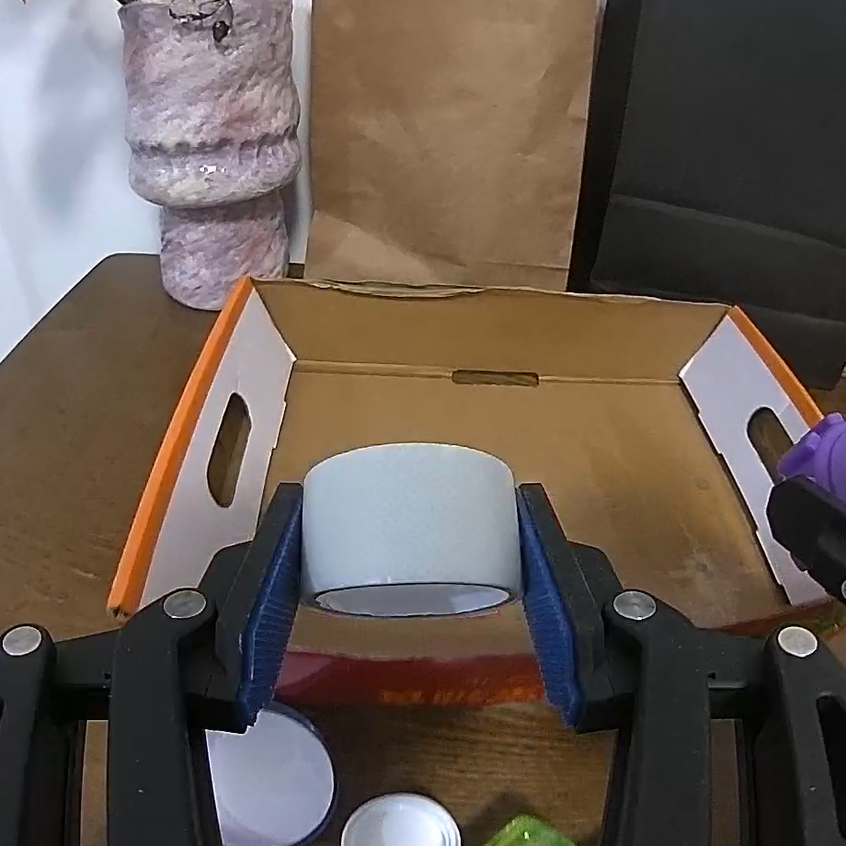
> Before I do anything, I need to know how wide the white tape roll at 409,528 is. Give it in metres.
0.039
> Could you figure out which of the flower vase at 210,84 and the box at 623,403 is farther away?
box
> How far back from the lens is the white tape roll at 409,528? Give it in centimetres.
9.0
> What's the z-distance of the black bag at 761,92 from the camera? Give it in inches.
11.2
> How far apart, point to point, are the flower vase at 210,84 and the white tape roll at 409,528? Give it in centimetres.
31.9
